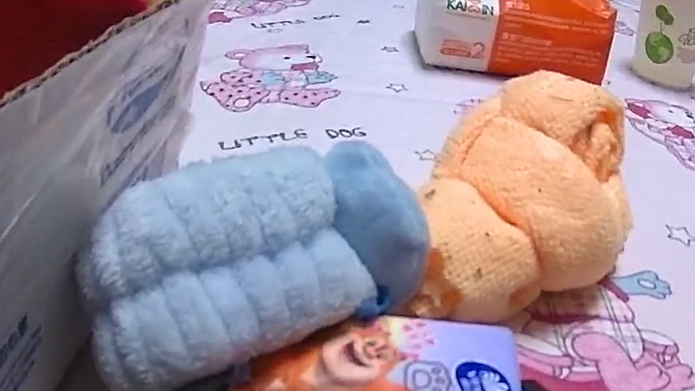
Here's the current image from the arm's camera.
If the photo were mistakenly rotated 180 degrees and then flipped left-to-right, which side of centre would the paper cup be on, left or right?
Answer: Right.
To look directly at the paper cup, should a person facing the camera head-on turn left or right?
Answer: Left.
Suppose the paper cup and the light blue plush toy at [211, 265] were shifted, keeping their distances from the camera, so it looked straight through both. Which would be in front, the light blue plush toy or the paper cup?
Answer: The light blue plush toy.
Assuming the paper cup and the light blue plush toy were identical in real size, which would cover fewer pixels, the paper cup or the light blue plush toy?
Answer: The paper cup.
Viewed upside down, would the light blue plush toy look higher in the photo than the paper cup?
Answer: Yes.
